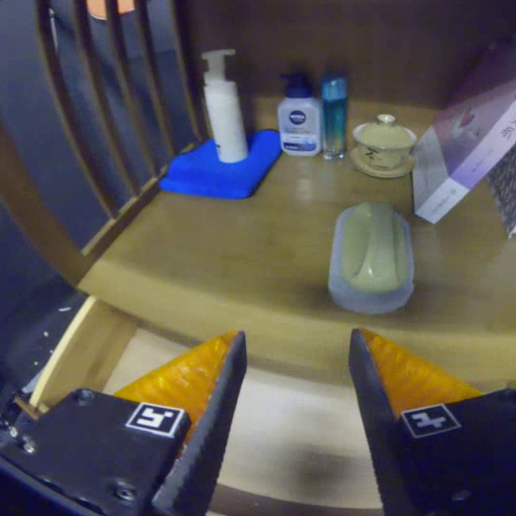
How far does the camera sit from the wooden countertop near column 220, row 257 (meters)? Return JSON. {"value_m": 0.300}
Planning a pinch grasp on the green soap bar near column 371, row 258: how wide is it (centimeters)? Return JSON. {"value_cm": 5.3}
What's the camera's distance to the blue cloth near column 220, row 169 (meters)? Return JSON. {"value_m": 0.387}
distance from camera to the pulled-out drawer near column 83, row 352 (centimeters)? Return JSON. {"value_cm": 24.1}
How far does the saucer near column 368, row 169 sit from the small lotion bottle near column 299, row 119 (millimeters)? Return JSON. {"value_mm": 122}
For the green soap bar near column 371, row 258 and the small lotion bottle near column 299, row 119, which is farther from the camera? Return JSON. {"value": "small lotion bottle"}
